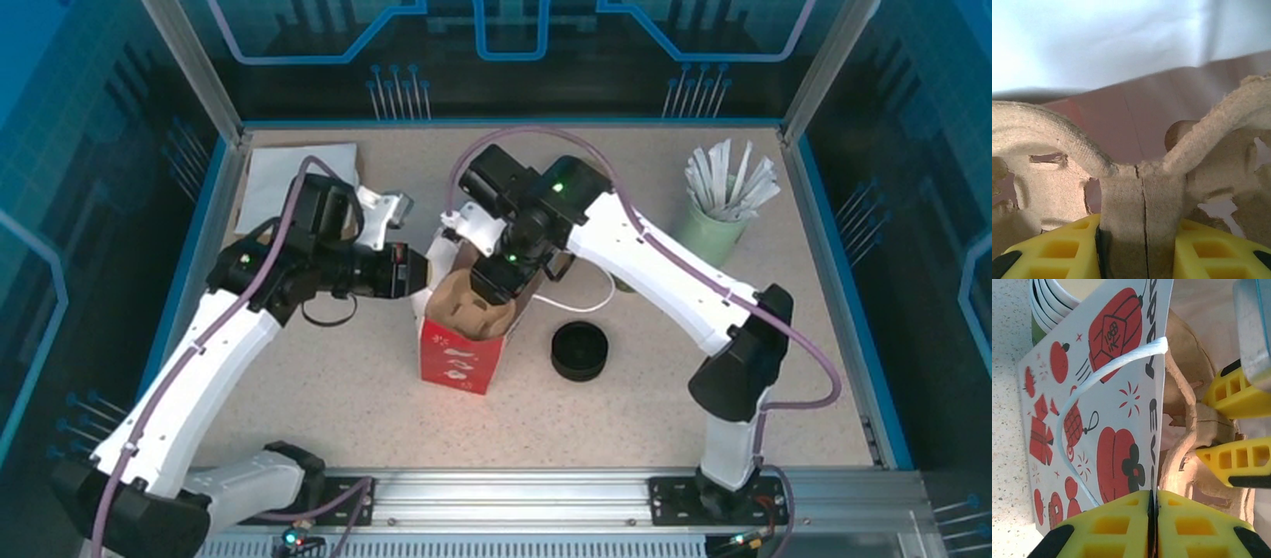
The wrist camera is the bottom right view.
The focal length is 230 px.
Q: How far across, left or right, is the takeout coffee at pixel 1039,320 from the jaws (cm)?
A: 11 cm left, more or less.
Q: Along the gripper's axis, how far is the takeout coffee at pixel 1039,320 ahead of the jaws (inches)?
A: Around 7 in to go.
